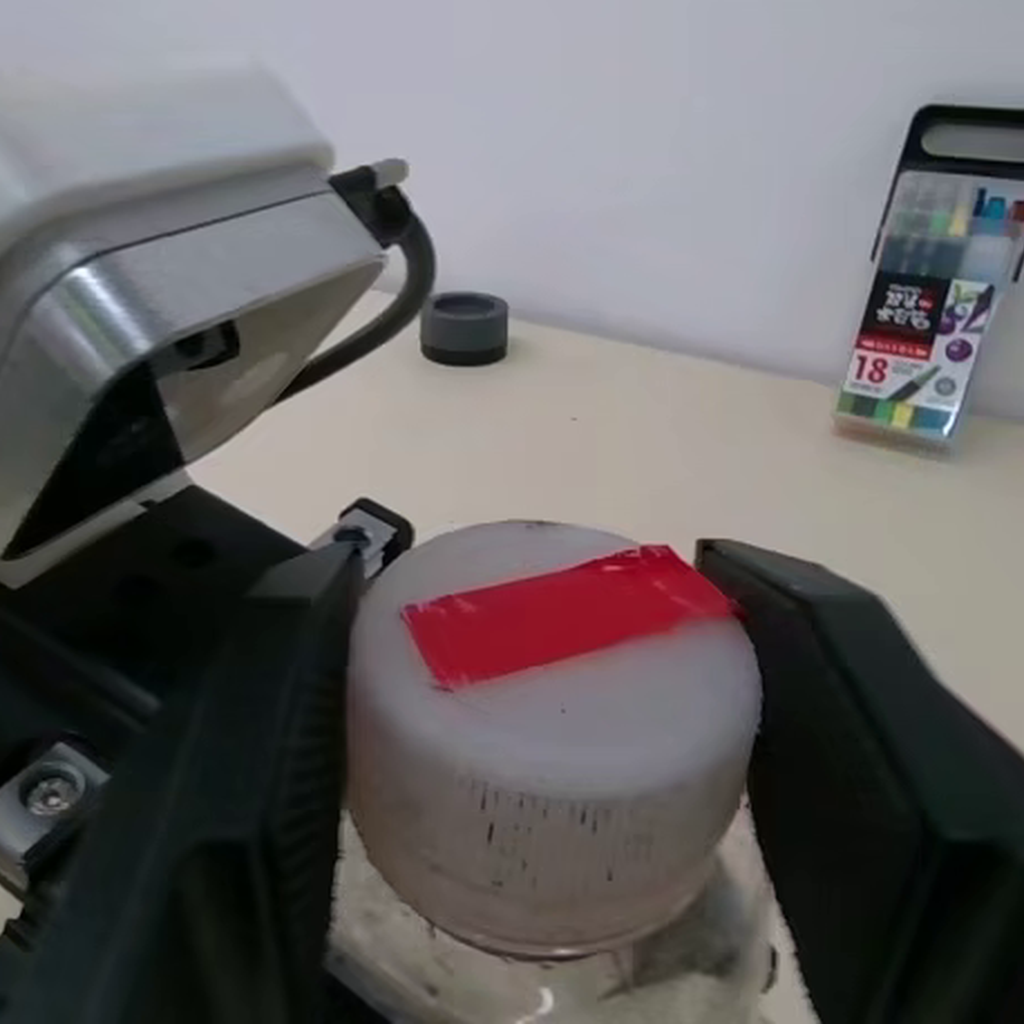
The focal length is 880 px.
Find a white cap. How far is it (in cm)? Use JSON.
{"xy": [546, 810], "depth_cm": 7.3}
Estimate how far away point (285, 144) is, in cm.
8.9
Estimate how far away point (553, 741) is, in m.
0.075
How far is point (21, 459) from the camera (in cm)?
7.9
